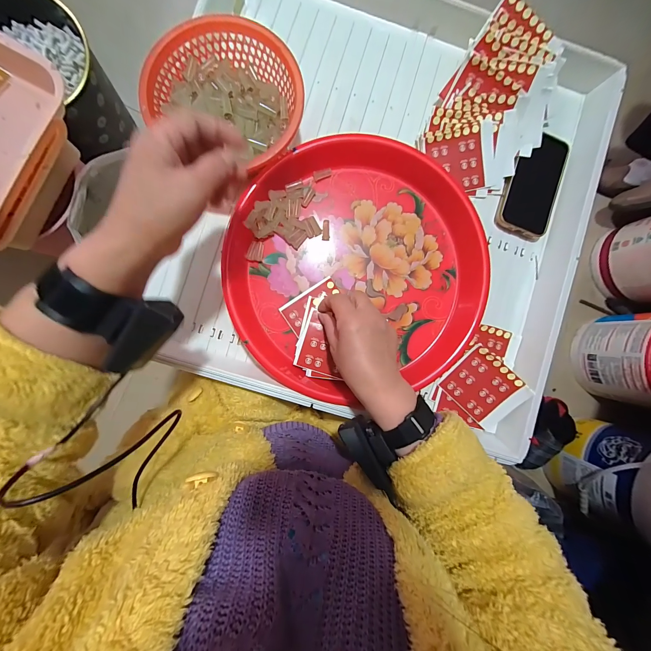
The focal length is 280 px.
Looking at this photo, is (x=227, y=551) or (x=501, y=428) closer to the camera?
(x=227, y=551)

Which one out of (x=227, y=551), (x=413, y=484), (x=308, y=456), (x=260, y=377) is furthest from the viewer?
(x=260, y=377)

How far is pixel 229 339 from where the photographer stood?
38.4 centimetres

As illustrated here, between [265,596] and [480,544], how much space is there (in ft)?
0.62

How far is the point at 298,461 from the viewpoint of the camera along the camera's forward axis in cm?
29.3

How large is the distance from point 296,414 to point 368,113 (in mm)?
439

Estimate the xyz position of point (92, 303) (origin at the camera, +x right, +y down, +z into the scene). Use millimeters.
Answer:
(-171, -16, 210)

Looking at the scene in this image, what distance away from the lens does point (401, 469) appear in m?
0.26

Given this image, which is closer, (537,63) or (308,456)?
(308,456)

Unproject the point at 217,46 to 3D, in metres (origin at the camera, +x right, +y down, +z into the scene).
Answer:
(-0.129, -0.335, 0.342)

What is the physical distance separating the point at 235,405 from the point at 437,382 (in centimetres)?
27.4

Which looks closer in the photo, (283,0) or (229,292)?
(229,292)

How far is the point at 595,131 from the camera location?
16.34 inches

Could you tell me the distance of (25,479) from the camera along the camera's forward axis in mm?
192

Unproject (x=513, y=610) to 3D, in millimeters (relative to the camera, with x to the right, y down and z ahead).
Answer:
(136, 206, 206)

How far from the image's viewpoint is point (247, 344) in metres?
0.34

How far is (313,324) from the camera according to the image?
1.197 ft

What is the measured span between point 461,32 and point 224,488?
64.5cm

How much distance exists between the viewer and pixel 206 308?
38.1 cm

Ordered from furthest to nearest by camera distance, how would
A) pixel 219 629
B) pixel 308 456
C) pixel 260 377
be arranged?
pixel 260 377, pixel 308 456, pixel 219 629

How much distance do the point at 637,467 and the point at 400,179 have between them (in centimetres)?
90.2

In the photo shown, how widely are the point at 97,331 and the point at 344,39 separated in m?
0.50

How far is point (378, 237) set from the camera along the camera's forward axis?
391 millimetres
